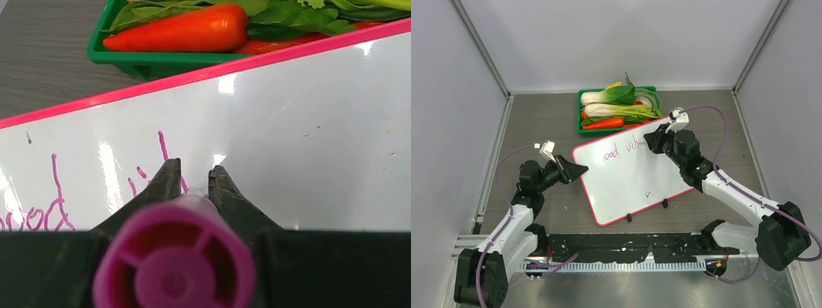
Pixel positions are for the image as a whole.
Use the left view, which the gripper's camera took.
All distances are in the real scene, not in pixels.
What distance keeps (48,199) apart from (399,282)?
232mm

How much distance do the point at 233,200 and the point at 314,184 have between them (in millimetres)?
85

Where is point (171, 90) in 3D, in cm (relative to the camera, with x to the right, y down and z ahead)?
(-1.8, -3.4, 19.5)

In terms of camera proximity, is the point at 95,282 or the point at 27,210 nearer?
the point at 95,282

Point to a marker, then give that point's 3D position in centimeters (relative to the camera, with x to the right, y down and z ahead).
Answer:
[173, 279], at (-0.4, 1.5, 4.5)

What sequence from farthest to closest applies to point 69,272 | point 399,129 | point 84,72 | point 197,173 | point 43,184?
1. point 84,72
2. point 43,184
3. point 197,173
4. point 399,129
5. point 69,272

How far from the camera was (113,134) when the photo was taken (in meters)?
0.21

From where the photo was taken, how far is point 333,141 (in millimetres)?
172

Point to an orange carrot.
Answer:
(181, 29)

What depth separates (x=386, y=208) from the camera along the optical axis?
6.64 inches

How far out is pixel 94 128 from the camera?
0.21 meters

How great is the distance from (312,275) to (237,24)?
0.31 metres

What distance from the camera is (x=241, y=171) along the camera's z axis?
188 mm

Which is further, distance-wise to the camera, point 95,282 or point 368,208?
point 368,208

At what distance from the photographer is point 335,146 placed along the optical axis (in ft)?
0.57

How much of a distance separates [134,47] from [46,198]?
207mm

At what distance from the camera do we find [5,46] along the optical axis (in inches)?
23.99

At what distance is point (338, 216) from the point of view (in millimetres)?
175

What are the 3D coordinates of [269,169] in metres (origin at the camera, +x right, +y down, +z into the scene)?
(0.031, 0.008, 0.183)
